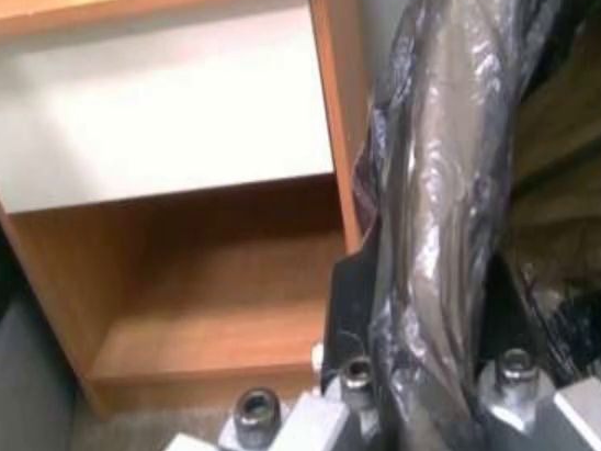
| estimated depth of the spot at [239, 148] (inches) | 21.1 |
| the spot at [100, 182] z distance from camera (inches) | 22.8 |
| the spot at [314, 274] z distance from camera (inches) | 31.8 |
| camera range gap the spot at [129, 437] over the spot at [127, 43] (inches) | 10.5 |
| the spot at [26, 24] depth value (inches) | 19.2 |
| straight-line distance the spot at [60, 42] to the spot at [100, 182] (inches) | 4.5 |
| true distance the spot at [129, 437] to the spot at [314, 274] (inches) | 11.7 |
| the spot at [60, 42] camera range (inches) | 19.9 |
